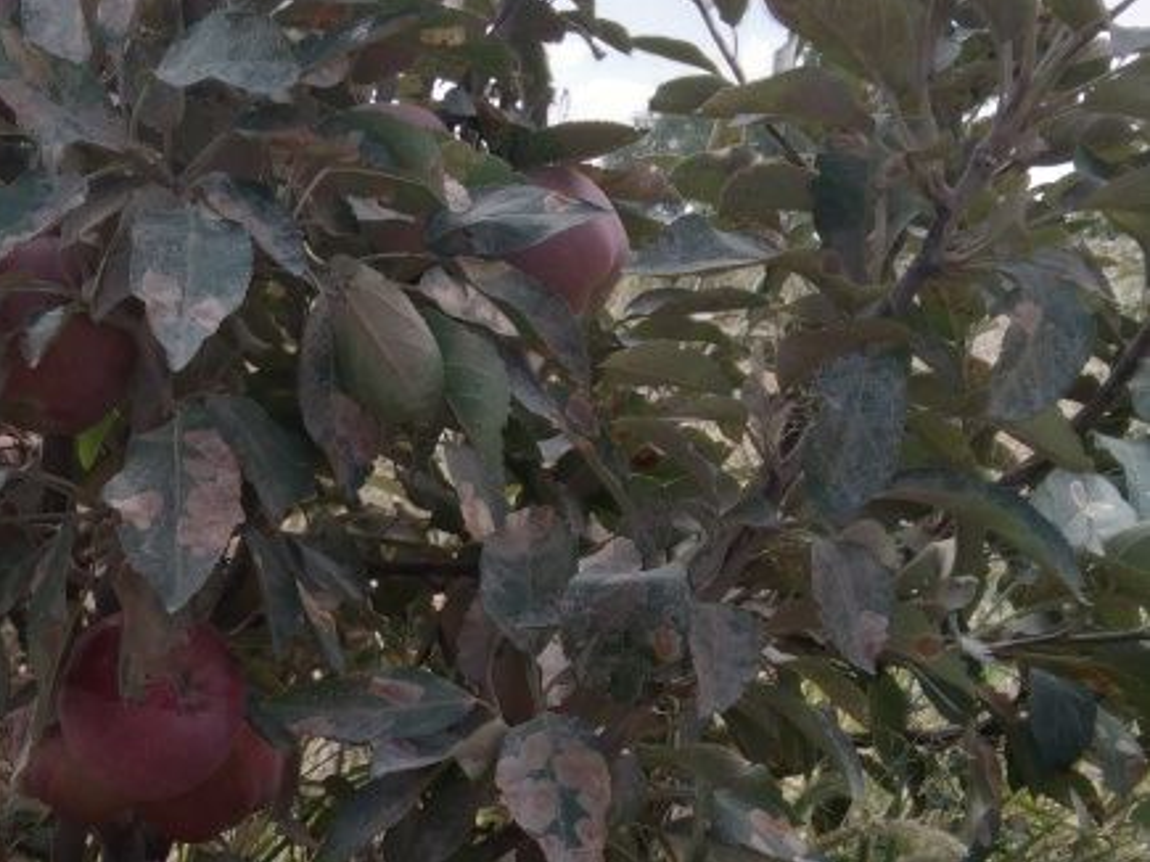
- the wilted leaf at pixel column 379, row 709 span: 0.08 metres
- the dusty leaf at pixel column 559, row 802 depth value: 1.19 metres
